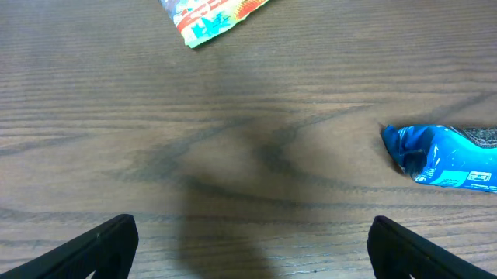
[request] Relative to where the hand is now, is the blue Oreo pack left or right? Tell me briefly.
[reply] Confirmed: right.
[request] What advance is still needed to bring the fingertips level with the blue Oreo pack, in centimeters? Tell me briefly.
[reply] I'd say 7 cm.
